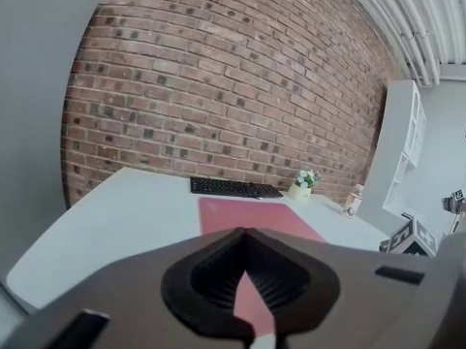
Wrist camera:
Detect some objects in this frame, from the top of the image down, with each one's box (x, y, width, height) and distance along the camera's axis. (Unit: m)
- potted plant: [288, 170, 33, 32], 0.741 m
- black keyboard: [190, 176, 93, 23], 0.576 m
- white bottle: [343, 184, 20, 33], 0.638 m
- pink desk mat: [199, 197, 127, 139], 0.442 m

